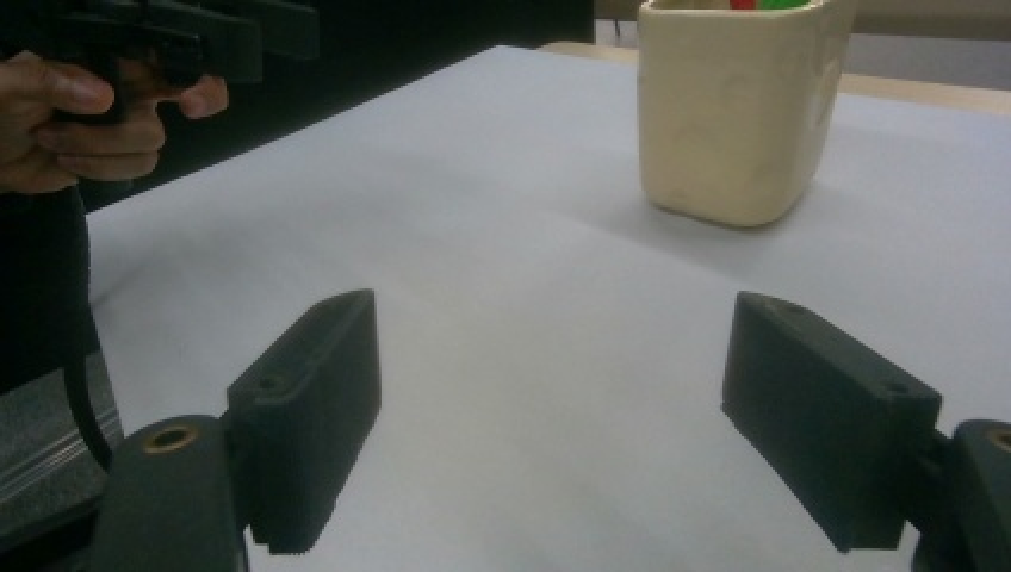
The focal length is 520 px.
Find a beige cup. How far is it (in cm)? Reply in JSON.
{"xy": [737, 65], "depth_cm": 22.9}
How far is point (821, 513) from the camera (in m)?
0.08
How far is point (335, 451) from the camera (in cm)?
7.6
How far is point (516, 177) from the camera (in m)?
0.37
